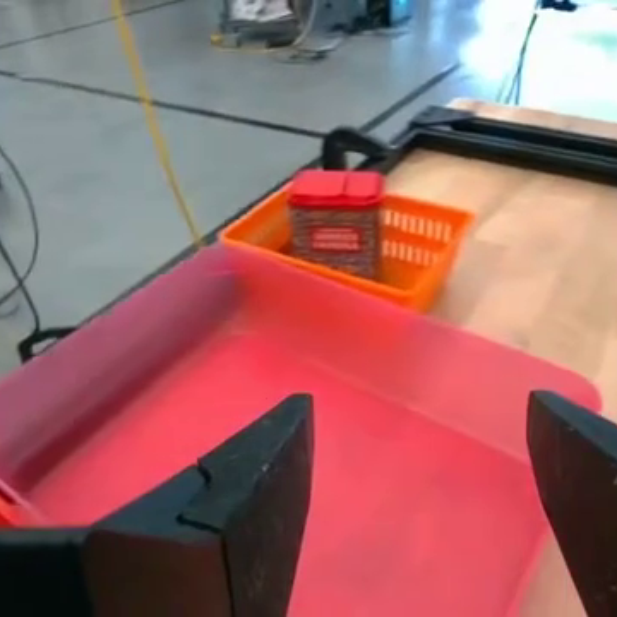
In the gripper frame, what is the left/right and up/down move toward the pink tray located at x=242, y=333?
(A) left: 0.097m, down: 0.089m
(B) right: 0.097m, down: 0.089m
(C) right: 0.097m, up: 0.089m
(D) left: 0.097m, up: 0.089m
A
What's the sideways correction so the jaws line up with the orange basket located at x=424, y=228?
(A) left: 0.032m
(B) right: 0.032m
B
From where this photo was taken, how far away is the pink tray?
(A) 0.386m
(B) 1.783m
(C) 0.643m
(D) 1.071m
A
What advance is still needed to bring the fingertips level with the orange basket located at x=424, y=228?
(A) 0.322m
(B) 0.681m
A
